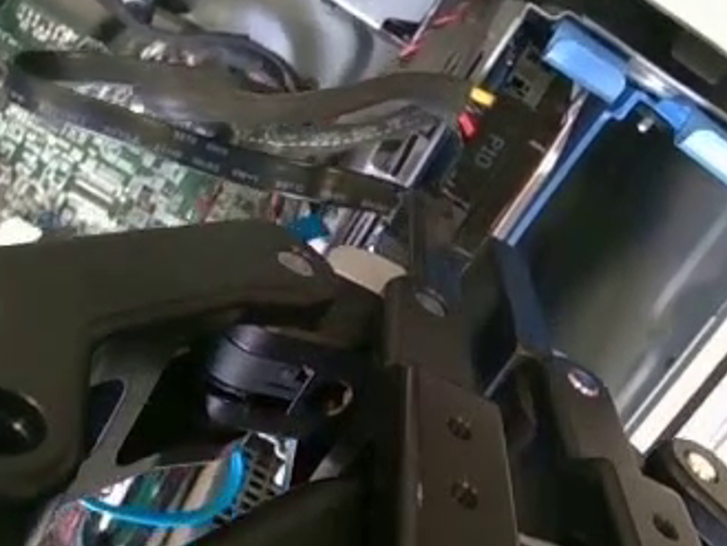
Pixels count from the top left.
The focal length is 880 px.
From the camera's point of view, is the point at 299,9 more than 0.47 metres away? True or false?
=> false
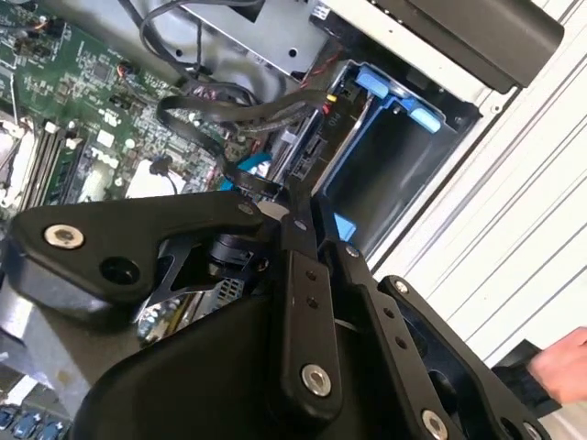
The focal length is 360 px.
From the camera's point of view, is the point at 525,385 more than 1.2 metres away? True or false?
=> false
